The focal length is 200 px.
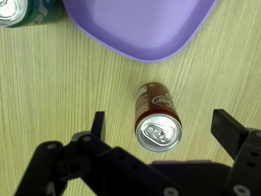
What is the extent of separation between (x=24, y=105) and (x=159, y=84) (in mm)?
239

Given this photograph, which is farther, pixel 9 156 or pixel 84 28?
pixel 9 156

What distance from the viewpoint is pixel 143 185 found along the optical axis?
73 mm

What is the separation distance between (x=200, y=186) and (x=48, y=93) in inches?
12.03

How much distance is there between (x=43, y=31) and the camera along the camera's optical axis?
11.61 inches

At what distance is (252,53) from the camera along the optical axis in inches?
11.70

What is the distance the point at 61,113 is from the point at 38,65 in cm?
9.0

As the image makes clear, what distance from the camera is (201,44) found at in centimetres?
29.5

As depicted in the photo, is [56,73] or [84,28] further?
[56,73]

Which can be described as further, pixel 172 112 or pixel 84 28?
pixel 84 28

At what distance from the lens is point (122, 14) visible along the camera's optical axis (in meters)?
0.282

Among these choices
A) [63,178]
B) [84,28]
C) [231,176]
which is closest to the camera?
[231,176]

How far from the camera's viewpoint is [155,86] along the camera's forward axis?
0.990ft

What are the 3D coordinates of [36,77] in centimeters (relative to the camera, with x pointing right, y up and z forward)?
(-15.6, 3.4, 32.4)

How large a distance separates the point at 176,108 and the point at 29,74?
0.822 ft

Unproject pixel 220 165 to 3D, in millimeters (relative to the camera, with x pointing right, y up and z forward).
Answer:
(42, -32, 96)

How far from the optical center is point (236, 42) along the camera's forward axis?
29.2cm

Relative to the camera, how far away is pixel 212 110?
0.335 meters

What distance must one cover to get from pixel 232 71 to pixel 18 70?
339 mm

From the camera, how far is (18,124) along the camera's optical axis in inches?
14.24

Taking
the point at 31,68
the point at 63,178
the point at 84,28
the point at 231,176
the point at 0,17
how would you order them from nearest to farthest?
the point at 231,176 < the point at 63,178 < the point at 0,17 < the point at 84,28 < the point at 31,68

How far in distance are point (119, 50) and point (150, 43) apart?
50 mm

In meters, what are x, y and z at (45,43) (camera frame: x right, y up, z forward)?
(-0.130, 0.084, 0.302)
